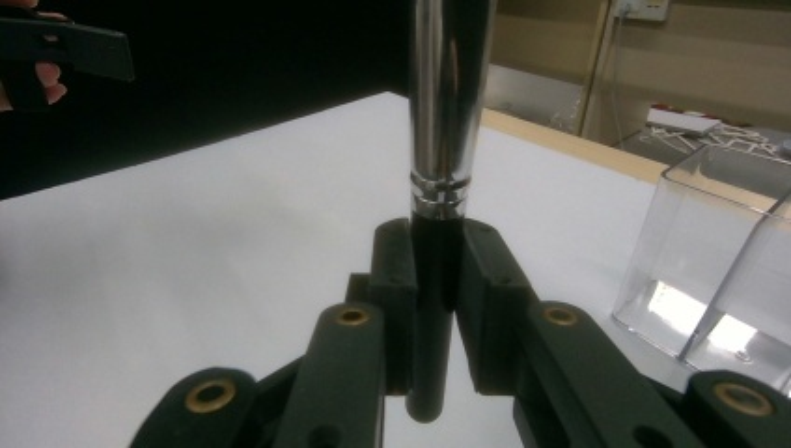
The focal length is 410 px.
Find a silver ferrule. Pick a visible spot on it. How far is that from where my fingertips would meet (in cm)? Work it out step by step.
Where the fingertips would meet: pixel (427, 247), depth ≈ 11.2 cm
Silver ferrule: pixel (452, 23), depth ≈ 5.8 cm
Ahead = object depth - fingertip depth = 5.8 - 11.2 = -5.4 cm
Right of the fingertips ≈ -0.1 cm
Down from the fingertips ≈ -3.5 cm
Distance = √(ahead² + right² + down²) = √((-5.4)² + (-0.1)² + (-3.5)²) = 6.4 cm
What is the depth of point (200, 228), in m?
0.36
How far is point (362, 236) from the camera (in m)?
0.34
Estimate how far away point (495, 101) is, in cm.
245.5
